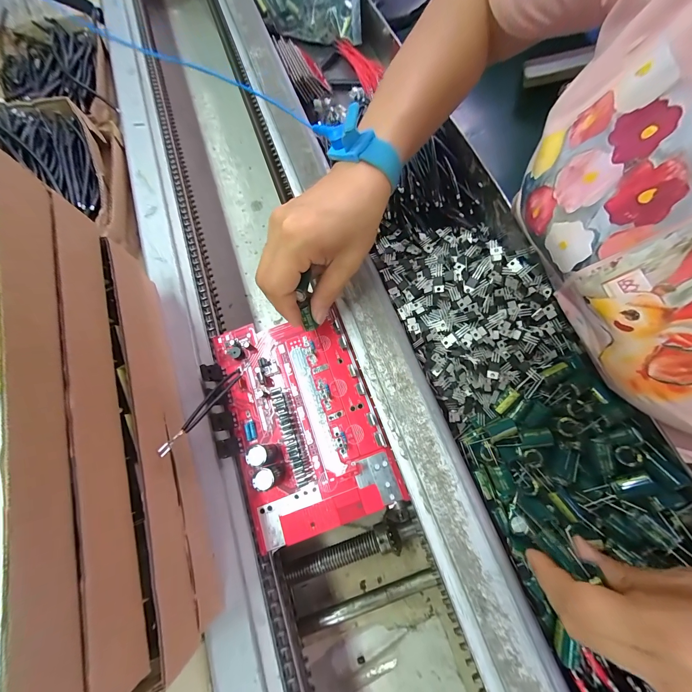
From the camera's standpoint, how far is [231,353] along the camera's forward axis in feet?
0.944

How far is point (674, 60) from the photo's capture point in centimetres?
14.3

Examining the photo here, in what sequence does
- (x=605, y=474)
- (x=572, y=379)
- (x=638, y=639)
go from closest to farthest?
(x=638, y=639)
(x=605, y=474)
(x=572, y=379)

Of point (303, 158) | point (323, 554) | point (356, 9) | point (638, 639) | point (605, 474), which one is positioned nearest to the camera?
point (638, 639)

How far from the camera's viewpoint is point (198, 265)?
1.113ft

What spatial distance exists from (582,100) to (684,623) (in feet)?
0.948

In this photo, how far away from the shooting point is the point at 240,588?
0.231 metres

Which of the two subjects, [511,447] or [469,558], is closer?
[469,558]

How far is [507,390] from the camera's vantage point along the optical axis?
27.6cm

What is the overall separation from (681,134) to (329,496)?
310 mm

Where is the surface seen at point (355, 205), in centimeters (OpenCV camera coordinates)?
(0.7, -9.9, 20.9)

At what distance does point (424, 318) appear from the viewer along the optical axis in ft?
0.981

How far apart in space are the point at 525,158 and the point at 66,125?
5.185 ft

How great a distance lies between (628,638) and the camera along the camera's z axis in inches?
6.03

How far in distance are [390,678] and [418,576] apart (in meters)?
0.102

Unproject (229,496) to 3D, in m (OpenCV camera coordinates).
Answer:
(-0.100, 0.130, 0.256)

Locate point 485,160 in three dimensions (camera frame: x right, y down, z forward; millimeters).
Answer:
(601, -800, 1277)

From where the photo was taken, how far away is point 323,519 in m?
0.246

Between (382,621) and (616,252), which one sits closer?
(616,252)

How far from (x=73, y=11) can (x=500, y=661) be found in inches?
39.21

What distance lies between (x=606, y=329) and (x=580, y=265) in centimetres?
4.5

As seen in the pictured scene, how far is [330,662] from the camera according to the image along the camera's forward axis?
29.8cm

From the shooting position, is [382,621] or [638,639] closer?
[638,639]
